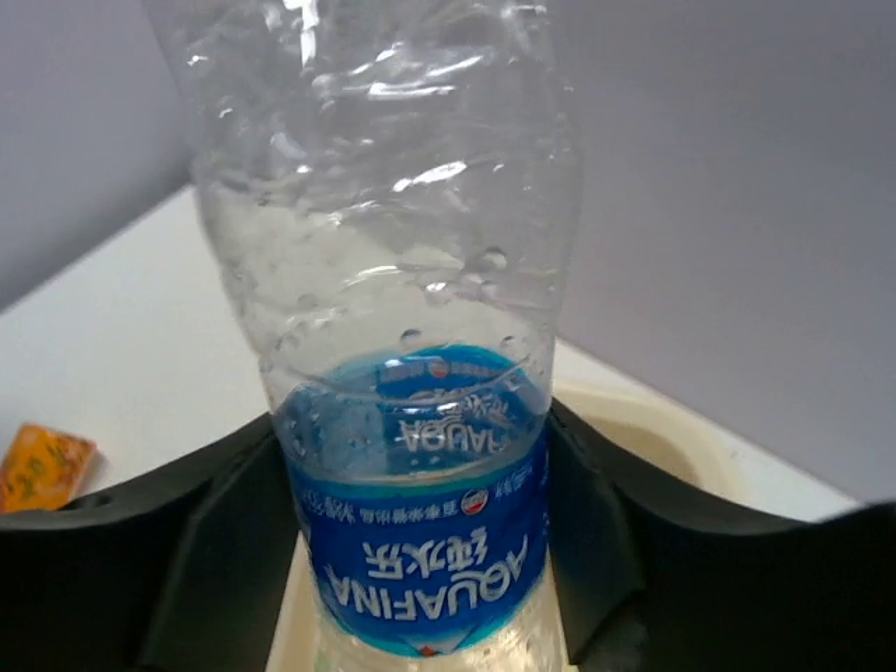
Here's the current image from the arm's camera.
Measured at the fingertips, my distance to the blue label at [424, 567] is 55 millimeters.
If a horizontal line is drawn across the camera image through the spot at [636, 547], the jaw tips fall above it.
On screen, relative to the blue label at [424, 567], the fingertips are higher.
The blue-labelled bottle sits 46 millimeters from the gripper's fingertips.
